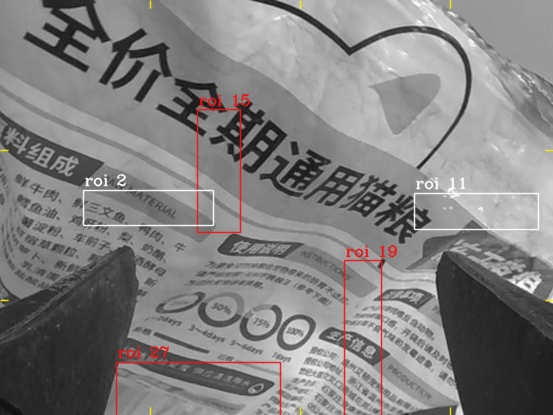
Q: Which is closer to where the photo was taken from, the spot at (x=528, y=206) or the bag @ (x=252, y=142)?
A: bag @ (x=252, y=142)
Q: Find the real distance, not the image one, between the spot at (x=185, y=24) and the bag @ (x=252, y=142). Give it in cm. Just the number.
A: 3.2
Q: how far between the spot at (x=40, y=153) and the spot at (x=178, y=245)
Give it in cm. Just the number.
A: 4.6
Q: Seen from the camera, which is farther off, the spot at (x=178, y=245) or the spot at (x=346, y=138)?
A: spot at (x=178, y=245)
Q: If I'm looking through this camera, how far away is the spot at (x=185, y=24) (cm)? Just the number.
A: 11.3
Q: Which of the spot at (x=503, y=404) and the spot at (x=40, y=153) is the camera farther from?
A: spot at (x=40, y=153)
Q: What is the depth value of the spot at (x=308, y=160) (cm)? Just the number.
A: 13.3
